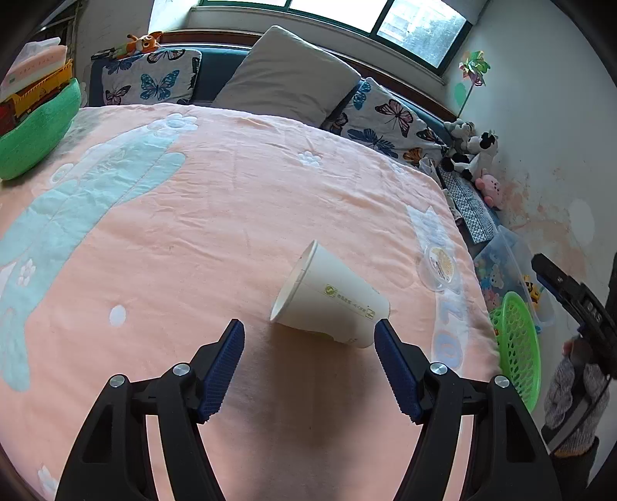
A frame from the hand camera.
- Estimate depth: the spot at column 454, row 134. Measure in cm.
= 104.1
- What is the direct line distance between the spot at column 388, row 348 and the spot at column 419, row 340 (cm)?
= 18.1
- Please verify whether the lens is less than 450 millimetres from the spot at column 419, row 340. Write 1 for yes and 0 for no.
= 1
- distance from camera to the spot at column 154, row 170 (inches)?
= 10.2
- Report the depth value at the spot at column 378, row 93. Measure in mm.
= 876
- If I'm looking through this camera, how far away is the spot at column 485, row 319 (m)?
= 0.299
